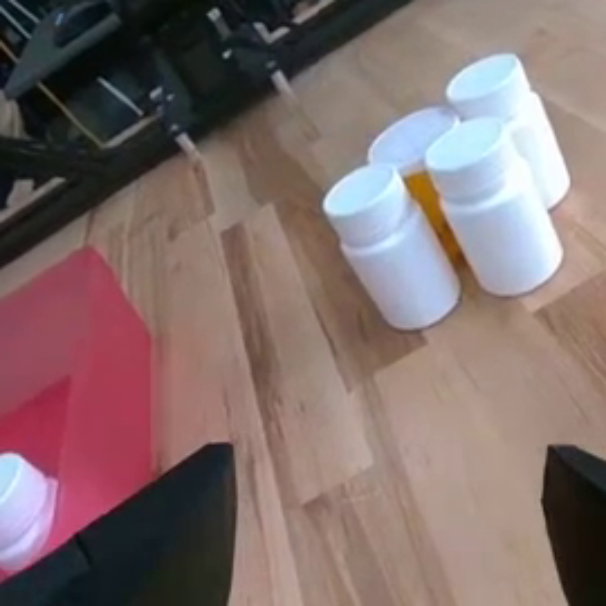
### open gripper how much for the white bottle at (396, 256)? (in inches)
1.5 inches

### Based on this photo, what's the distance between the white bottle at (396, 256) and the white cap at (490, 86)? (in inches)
3.4 inches

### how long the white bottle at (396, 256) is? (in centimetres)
7.8 centimetres

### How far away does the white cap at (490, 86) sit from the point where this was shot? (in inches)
12.7 inches

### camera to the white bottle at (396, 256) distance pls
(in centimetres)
32.0 centimetres

